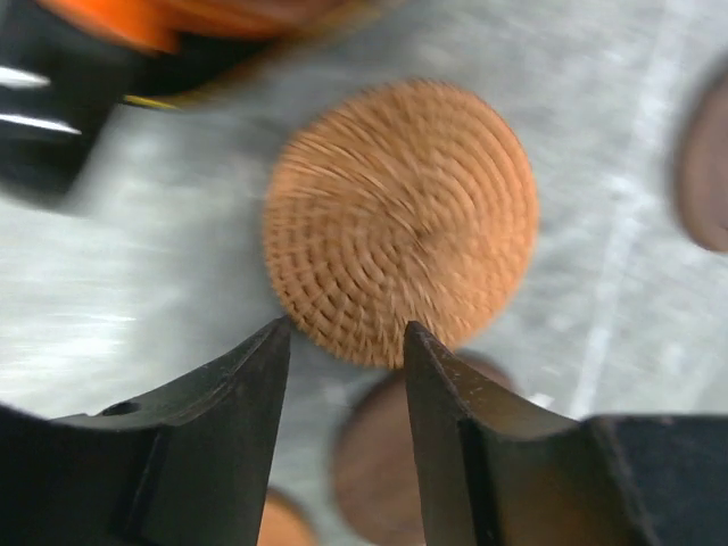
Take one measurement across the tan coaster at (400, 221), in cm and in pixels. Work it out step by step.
Actual size ≈ 9.6 cm
Opposite edges: (268, 269), (532, 177)
Apparent size = √((532 - 268)² + (269 - 177)²) = 280 px
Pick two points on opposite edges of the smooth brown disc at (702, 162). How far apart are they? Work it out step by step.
Actual size ≈ 6.3 cm
Opposite edges: (702, 99), (702, 246)
Apparent size = 246 - 99 = 147 px
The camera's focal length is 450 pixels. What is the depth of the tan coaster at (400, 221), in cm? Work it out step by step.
Distance = focal length × actual size / apparent size = 450 × 9.6 / 280 = 15.4 cm
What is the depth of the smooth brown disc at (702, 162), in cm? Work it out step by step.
Distance = focal length × actual size / apparent size = 450 × 6.3 / 147 = 19.3 cm
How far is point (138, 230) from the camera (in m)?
0.13
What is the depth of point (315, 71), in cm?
13.1
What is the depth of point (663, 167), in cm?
18.3
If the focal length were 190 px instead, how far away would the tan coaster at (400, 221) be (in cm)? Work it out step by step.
Distance = focal length × actual size / apparent size = 190 × 9.6 / 280 = 6.5 cm
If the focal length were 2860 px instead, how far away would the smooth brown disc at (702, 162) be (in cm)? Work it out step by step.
Distance = focal length × actual size / apparent size = 2860 × 6.3 / 147 = 122.6 cm
